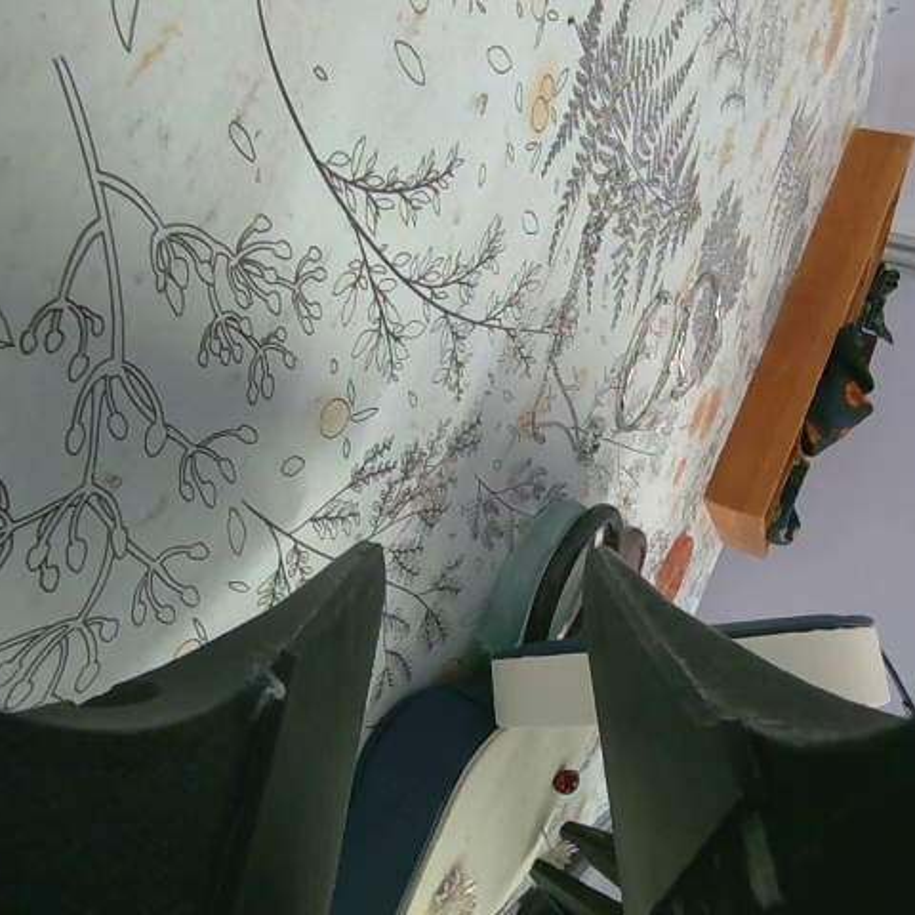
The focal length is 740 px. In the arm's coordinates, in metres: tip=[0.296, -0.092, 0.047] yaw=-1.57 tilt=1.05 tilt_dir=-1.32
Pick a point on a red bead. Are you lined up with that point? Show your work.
Red bead: pixel (567, 782)
Where the gripper would land if lowered straight down: (331, 499)
Gap right in the picture ≈ 0.068 m
Gap up in the picture ≈ -0.190 m
Picture right, in the arm's axes = (cos(yaw), sin(yaw)) = (cos(-1.57), sin(-1.57)) = (0.001, -1.000)
Picture up, in the arm's axes = (-sin(yaw), cos(yaw)) = (1.000, 0.001)
Move = gap right · picture right + gap up · picture up = 0.068 · (0.001, -1.000) + (-0.190) · (1.000, 0.001) = (-0.190, -0.068) m
New position = tip + move = (0.296, -0.092) + (-0.190, -0.068) = (0.106, -0.160) m
Distance to move = √((-0.190)² + (-0.068)²) = 0.202 m
Lined up (within 0.02 m)? 0.202 ≥ 0.02, so no
